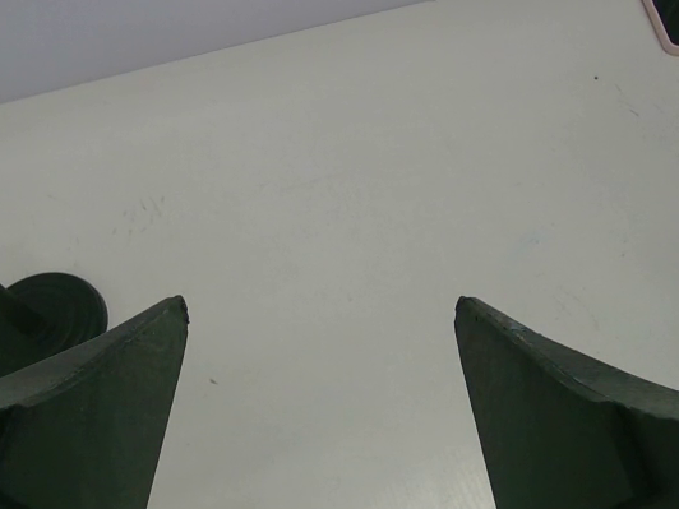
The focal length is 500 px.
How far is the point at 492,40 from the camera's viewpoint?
636mm

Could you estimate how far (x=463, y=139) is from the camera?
0.544 metres

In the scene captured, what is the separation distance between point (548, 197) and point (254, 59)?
38.7 cm

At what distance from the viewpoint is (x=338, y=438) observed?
0.381 m

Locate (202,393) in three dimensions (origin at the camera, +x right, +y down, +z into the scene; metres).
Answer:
(-0.111, 0.112, 0.400)

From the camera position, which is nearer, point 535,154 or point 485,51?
point 535,154

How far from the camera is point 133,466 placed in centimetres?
11.0

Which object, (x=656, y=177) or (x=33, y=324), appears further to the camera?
(x=656, y=177)

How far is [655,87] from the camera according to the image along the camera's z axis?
58.5 cm

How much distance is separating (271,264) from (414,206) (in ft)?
0.499

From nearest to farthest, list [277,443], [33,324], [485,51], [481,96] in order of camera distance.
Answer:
1. [277,443]
2. [33,324]
3. [481,96]
4. [485,51]

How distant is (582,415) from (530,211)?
445 millimetres

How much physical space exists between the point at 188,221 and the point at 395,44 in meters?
0.353

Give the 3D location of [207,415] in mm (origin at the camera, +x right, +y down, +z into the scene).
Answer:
(-104, 126, 391)

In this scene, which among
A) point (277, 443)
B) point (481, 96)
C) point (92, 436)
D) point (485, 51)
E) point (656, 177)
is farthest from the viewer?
point (485, 51)

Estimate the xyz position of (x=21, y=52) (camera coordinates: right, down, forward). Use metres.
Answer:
(-0.362, -0.229, 0.551)

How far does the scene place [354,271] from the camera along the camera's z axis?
0.459 meters

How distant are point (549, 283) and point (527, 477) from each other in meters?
0.380

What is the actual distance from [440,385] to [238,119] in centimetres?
36.5

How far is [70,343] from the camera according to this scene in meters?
0.409

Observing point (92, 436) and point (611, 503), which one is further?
point (92, 436)

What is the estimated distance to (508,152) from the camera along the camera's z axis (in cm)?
53.4

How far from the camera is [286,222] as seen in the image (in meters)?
0.489
